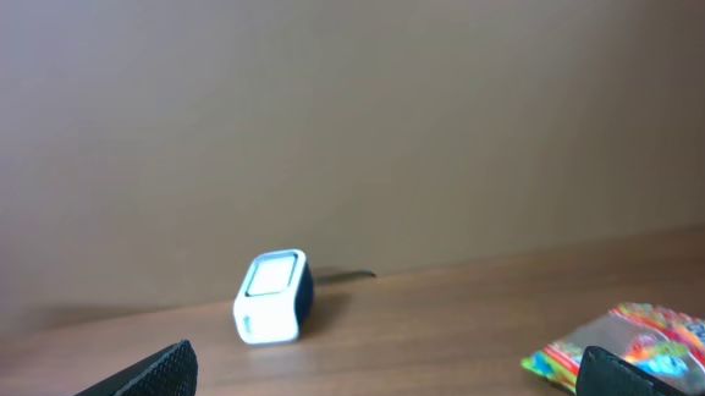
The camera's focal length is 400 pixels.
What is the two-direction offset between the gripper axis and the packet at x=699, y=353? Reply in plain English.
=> The gripper should go 0.234 m to the right and 0.144 m down.
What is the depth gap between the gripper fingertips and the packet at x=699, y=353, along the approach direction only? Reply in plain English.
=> Something like 0.157 m.
